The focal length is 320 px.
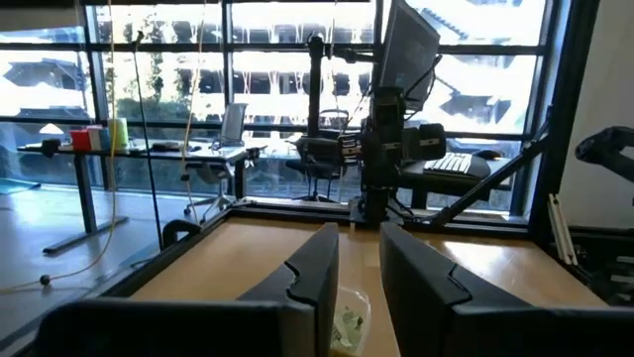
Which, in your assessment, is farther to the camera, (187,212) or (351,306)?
(187,212)

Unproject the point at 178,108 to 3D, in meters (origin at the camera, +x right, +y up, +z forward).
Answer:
(-1.491, 0.776, 3.373)

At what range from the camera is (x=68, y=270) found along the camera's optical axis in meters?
2.26

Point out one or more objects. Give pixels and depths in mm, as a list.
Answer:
- bin [349, 319]: 385 mm

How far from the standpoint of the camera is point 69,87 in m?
3.46

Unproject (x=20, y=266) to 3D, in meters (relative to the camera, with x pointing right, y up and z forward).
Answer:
(-2.168, -0.608, 2.297)

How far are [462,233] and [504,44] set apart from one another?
9.927 ft

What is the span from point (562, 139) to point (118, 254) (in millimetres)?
2886

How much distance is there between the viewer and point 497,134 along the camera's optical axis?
126.46 inches

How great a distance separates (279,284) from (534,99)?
3779 millimetres

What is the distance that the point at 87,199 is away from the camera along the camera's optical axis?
2.86 meters

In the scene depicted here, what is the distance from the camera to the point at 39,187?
4.01 m

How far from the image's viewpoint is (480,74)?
310.9 cm

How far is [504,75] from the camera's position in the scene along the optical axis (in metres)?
3.08

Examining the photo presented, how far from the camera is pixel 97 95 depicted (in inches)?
135.15

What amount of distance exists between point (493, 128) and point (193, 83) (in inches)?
121.66

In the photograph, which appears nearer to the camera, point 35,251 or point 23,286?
point 23,286

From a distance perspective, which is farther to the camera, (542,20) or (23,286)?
(542,20)
